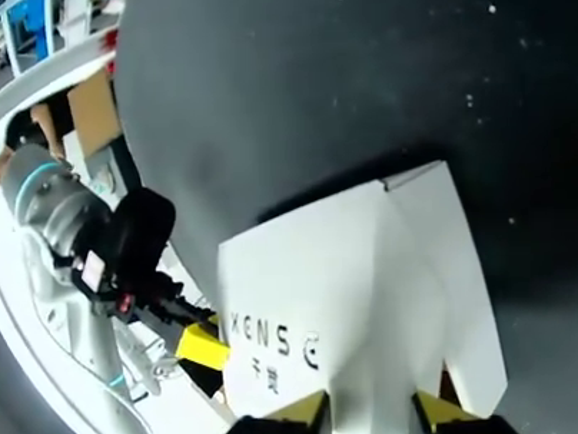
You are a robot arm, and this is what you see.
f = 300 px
[request] Relative to the camera, is the surface at [269, 406] nearer than the surface at [195, 98]?
[reply] yes
[request] I'd like the distance from the camera to the surface at [488, 42]. Use centimeters.
[reply] 7.6 centimetres or so.
[request] Depth to the surface at [316, 281], please. Use centimeters.
[reply] The camera is 12.3 centimetres from the surface at [316, 281].
[request] Judge whether the surface at [391, 232] lies more than 20 centimetres away from the camera.
[reply] no
[request] Estimate the camera's range to the surface at [336, 211]. Use centimeters.
[reply] Around 11.7 centimetres.
